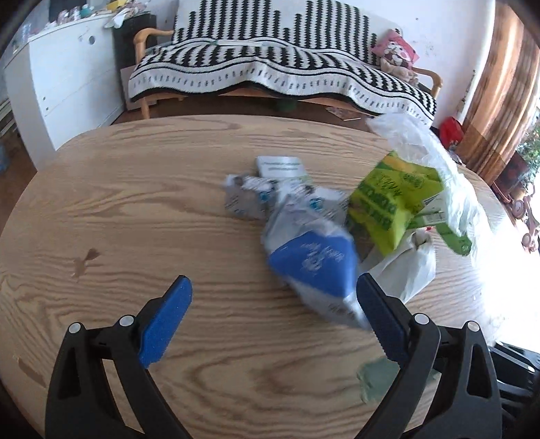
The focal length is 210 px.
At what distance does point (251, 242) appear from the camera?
0.640ft

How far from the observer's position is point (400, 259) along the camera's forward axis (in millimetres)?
146

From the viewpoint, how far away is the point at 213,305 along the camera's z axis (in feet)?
0.508

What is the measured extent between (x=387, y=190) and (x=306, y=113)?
1.428 meters

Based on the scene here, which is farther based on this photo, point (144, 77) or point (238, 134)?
point (144, 77)

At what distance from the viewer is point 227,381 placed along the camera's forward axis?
0.119m

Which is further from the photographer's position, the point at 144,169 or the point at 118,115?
the point at 118,115

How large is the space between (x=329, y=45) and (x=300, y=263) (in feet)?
4.896

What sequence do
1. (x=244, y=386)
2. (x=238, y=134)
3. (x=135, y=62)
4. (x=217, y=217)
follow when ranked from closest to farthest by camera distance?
1. (x=244, y=386)
2. (x=217, y=217)
3. (x=238, y=134)
4. (x=135, y=62)

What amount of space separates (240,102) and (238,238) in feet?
4.713

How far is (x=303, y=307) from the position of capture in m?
0.162

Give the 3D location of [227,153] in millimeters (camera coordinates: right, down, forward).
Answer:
(-57, -88, 271)

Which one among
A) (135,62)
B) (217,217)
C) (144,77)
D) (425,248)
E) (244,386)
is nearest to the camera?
(244,386)

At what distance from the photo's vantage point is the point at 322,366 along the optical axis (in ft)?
0.432

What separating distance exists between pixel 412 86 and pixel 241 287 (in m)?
1.336

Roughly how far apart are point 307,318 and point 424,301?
5.32 inches

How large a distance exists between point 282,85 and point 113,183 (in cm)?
83.2

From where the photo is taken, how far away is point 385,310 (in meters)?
0.076

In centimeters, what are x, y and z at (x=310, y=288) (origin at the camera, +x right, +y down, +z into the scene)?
(2.7, 4.7, 13.5)

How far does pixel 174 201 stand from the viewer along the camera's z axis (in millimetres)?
213

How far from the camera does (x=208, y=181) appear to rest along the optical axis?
0.775ft

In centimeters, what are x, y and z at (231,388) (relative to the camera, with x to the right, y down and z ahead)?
(-2.8, 12.3, 11.6)

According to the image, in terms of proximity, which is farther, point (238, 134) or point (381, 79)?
point (381, 79)
